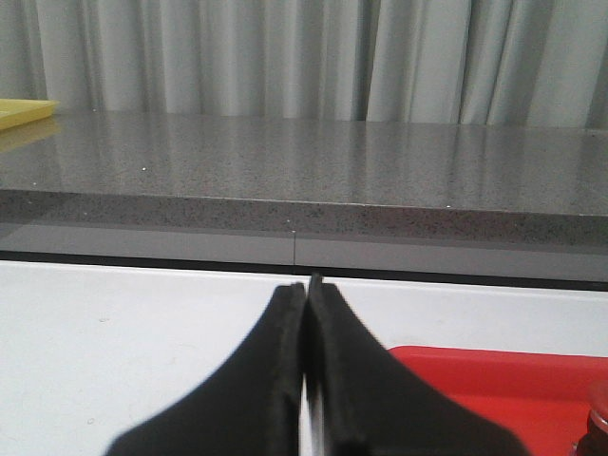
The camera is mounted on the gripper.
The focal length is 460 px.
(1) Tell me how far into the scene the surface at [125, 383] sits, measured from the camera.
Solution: The depth is 39.4 centimeters.
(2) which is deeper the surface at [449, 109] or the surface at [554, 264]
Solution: The surface at [449, 109].
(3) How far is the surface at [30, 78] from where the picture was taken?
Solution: 114.3 centimeters, roughly.
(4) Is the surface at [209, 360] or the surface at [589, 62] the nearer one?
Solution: The surface at [209, 360].
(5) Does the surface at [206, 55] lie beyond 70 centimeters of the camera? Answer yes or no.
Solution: yes
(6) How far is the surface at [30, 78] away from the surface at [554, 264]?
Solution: About 119.0 centimeters, straight-line.
